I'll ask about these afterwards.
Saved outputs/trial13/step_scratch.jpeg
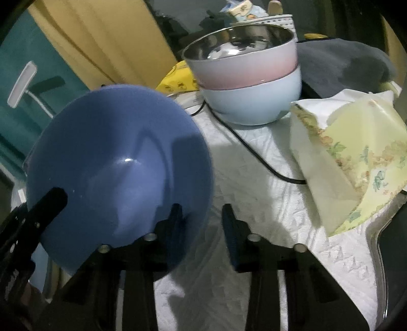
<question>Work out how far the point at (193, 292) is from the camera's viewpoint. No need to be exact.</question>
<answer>96 millimeters</answer>
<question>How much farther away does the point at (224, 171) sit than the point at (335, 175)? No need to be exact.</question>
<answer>94 millimeters</answer>
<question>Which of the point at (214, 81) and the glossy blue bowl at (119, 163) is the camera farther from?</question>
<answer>The glossy blue bowl at (119, 163)</answer>
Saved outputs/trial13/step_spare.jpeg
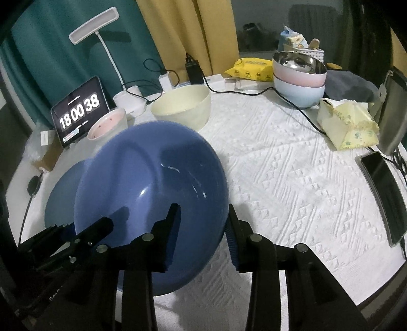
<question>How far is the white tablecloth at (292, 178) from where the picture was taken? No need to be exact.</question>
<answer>190 millimeters</answer>
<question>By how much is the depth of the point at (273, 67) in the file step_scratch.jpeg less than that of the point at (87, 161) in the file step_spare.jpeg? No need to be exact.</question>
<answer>197 millimeters</answer>
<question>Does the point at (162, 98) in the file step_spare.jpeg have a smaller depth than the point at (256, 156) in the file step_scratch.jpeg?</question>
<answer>Nope</answer>
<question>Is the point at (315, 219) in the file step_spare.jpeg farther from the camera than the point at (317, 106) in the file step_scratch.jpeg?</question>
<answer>Yep</answer>
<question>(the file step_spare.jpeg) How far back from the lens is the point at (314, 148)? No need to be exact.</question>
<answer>207 millimeters</answer>
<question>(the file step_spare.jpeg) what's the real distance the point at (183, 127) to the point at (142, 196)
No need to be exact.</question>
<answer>104 millimeters</answer>
